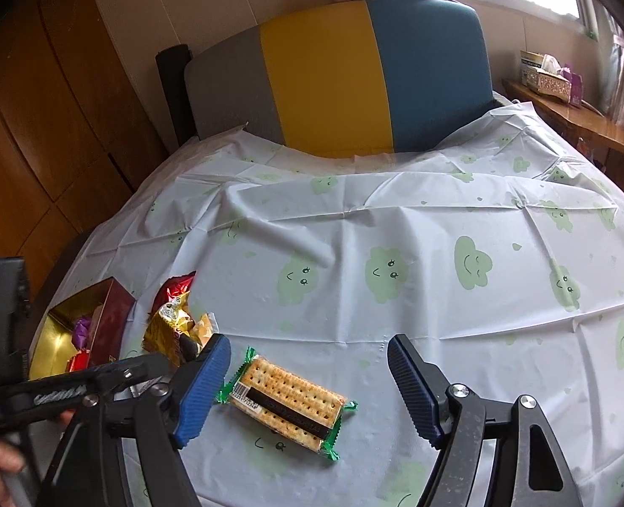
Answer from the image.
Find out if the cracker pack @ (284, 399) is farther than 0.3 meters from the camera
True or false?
false
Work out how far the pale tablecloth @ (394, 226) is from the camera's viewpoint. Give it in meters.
0.293 meters
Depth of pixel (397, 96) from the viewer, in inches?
27.1 inches
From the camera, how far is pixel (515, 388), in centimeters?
14.4 centimeters
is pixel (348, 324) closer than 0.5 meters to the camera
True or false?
true
